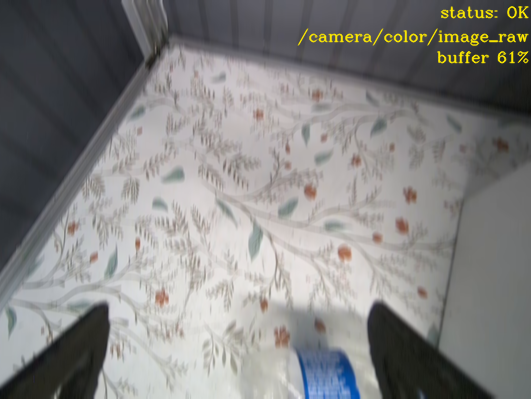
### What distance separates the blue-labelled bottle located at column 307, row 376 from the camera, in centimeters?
20.3

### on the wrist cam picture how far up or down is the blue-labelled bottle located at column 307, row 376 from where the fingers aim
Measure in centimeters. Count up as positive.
-13.7

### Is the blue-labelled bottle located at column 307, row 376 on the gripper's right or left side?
right

